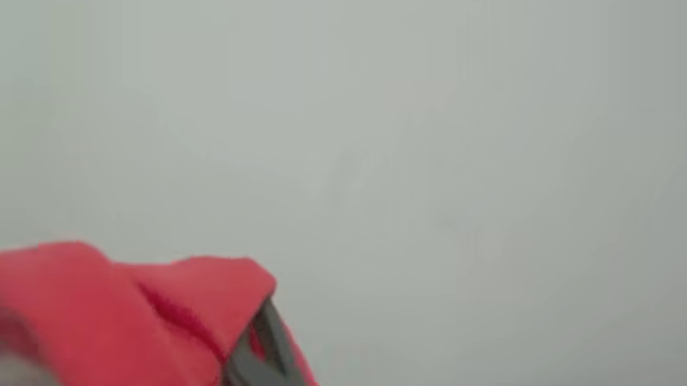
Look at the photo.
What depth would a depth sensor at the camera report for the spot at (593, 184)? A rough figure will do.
57 centimetres
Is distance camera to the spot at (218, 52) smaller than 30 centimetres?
no
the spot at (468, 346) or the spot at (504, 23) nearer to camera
the spot at (504, 23)
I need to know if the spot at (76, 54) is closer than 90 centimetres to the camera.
yes
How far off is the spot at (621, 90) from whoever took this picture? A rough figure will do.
54 centimetres
